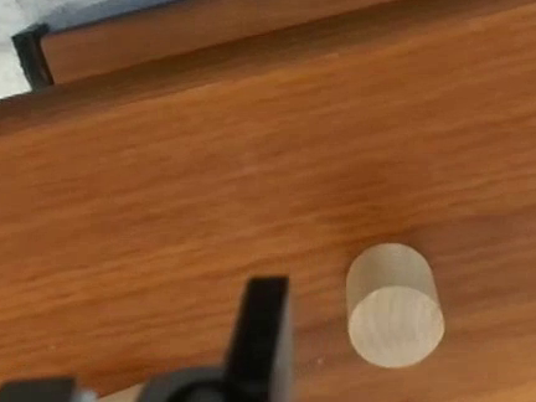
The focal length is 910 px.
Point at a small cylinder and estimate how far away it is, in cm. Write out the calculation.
Pixel: (391, 294)
Endpoints: (376, 246), (406, 365)
Size in pixels = sqrt((406 - 376)**2 + (365 - 246)**2) = 123 px
Actual size ~ 4.0 cm
Distance from the camera = focal length * actual size / size in pixels = 910 * 4.0 / 123 = 29.6 cm
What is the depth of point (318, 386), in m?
0.315
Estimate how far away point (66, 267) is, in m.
0.294
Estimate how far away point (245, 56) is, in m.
0.279
